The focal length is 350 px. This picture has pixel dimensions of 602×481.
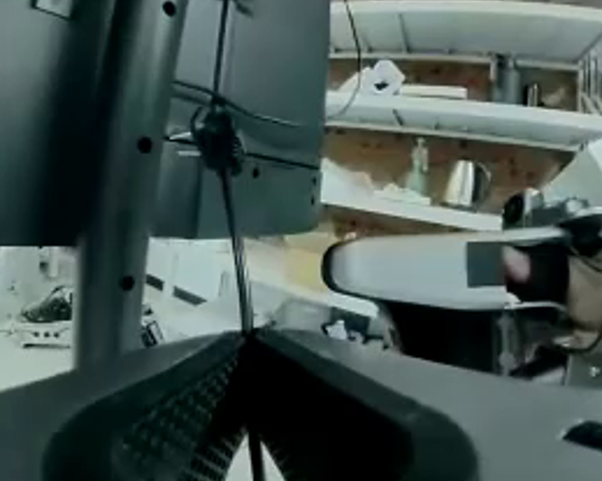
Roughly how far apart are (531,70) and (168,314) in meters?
2.404

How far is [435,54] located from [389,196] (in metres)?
0.998

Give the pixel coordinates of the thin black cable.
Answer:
(242,289)

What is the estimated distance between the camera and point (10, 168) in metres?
0.191

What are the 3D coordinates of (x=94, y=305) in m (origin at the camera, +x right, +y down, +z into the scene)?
(-0.135, 0.049, 0.212)

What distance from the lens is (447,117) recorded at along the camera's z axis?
1.409 metres

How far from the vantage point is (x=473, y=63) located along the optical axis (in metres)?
1.732

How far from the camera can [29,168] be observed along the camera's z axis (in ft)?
0.666

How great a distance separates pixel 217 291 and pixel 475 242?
7.933 feet

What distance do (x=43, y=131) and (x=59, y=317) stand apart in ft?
6.121

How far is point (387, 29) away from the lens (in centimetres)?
149.6

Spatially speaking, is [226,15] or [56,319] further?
[56,319]

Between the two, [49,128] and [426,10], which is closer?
[49,128]

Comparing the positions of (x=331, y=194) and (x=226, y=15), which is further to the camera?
(x=331, y=194)

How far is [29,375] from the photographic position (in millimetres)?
1301

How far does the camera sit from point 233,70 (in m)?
0.387

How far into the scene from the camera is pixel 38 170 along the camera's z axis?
20.9 centimetres

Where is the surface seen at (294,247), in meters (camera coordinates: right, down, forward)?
(-0.029, 0.032, 1.548)
